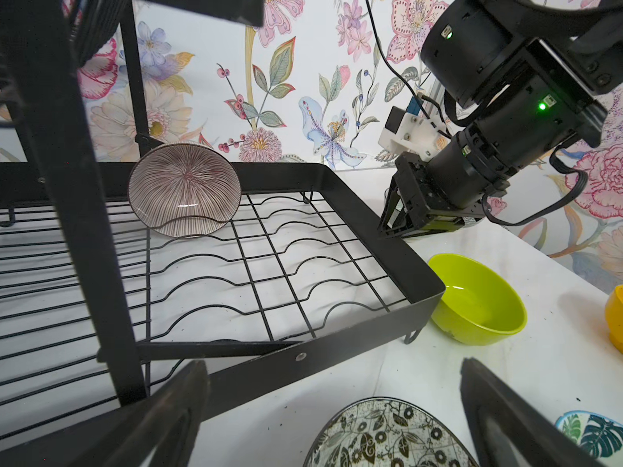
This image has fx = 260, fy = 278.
Which half of the picture would contain the pink ribbed bowl seen at (x=185, y=190), right or left, after a flip that keeps the top and bottom edges where they are?
Answer:
right
Should someone behind the camera, looking the same way, grab the pink ribbed bowl seen at (x=185, y=190) with their left or right hand to avoid reaching across their body?
Answer:
left
